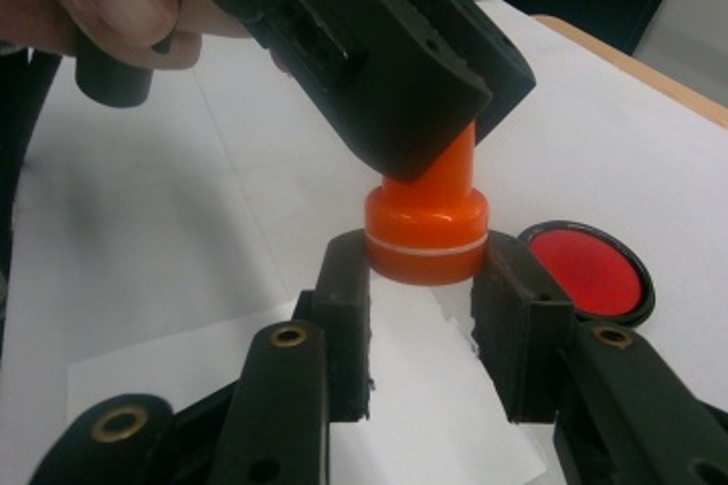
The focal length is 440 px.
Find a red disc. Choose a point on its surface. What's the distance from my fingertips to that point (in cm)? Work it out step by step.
Where the fingertips would meet: at (418, 267), depth: about 11.2 cm
Red disc: at (593, 271), depth: about 21.3 cm
Ahead = object depth - fingertip depth = 21.3 - 11.2 = 10.1 cm
Right of the fingertips: about 9.3 cm
Down from the fingertips: about 0.8 cm
Total distance = sqrt(ahead^2 + right^2 + down^2) = sqrt(10.1^2 + 9.3^2 + 0.8^2) = 13.8 cm
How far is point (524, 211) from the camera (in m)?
0.26
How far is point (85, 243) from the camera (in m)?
0.20
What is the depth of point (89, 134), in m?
0.26
